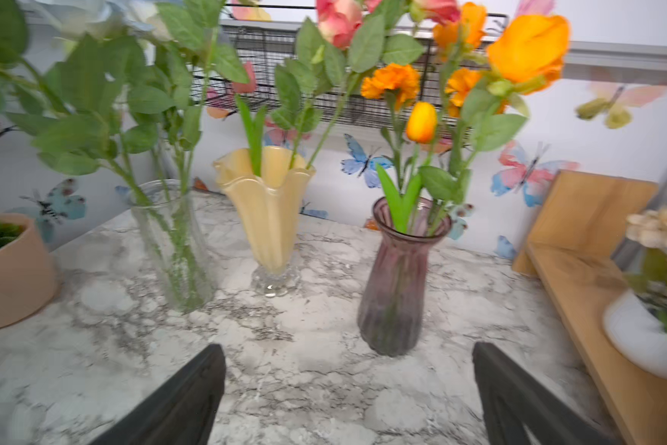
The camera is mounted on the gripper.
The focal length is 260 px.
How far forward must the end effector still travel before its fingertips draw level with the pink tulip seen at <339, 11>?
A) 57.5 cm
B) 103.8 cm
C) 31.8 cm
C) 31.8 cm
How far forward must the end effector still travel before its fingertips draw level with the purple vase seen at <391, 307>?
A) 19.9 cm
B) 9.6 cm
A) 19.9 cm
How far forward must the end effector still travel before its fingertips draw level with the yellow vase seen at <266, 197>?
A) 50.0 cm
B) 35.7 cm
C) 25.5 cm
D) 18.2 cm
C) 25.5 cm
Which direction, left or right, aligns the end effector with the purple vase seen at <391, 307>?
A) right
B) left
A) right
To have my jaws aim straight at the pink tulip seen at <339, 11>, which way in my camera view: up or down?
A) down
B) up
B) up
Does the yellow vase seen at <266, 197> appear on the right-hand side relative to the gripper?
A) No
B) Yes
A) No
